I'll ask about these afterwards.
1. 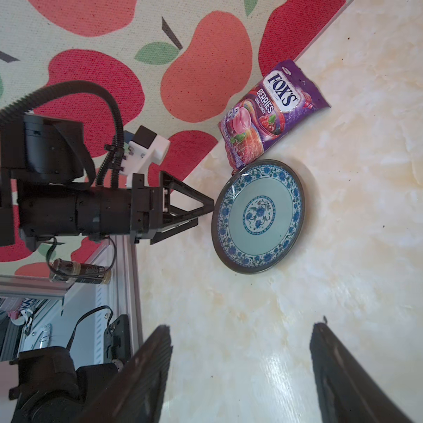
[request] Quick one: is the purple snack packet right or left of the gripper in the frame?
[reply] right
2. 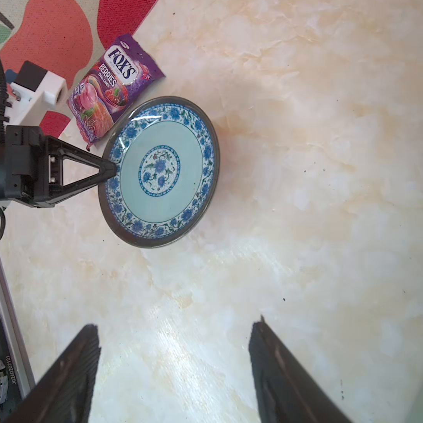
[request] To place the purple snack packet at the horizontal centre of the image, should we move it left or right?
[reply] right
